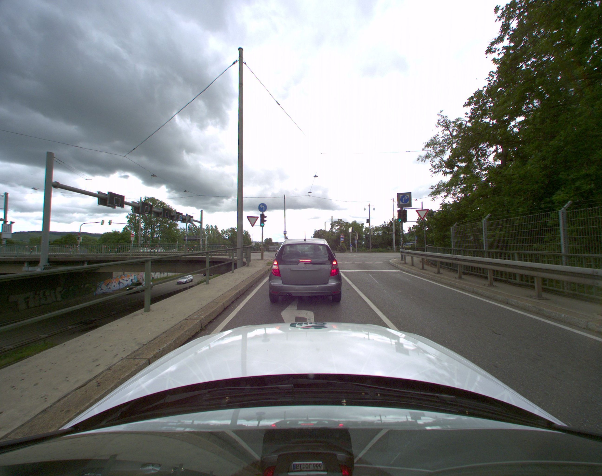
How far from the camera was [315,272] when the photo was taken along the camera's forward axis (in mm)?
5108

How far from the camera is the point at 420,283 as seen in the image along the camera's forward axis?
7.72 m

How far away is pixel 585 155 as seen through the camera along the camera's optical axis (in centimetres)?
787

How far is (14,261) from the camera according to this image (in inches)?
690

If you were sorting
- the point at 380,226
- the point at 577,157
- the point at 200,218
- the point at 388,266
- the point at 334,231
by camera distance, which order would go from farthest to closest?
1. the point at 334,231
2. the point at 380,226
3. the point at 200,218
4. the point at 388,266
5. the point at 577,157

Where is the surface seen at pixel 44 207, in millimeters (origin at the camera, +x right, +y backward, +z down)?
(-19196, -16556, -2144)

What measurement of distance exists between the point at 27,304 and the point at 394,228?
57072 millimetres

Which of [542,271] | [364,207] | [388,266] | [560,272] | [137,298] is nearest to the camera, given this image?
[560,272]

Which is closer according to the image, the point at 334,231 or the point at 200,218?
the point at 200,218

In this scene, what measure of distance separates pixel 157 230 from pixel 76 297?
50931 millimetres

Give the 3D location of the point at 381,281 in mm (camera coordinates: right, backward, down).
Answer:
(2742, -8070, 1573)

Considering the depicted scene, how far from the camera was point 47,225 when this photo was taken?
16618 mm

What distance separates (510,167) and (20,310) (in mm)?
47082

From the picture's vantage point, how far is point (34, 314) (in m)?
26.1

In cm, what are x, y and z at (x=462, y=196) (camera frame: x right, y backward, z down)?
(976, -1395, -246)

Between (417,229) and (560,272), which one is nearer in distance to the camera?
(560,272)

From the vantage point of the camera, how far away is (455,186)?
57.6 ft

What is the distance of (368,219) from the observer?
29.2 metres

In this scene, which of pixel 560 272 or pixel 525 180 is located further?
pixel 525 180

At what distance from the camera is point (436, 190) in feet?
63.1

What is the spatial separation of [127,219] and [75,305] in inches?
1917

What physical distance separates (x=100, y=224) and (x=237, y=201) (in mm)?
49381

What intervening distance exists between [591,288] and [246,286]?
8082 millimetres
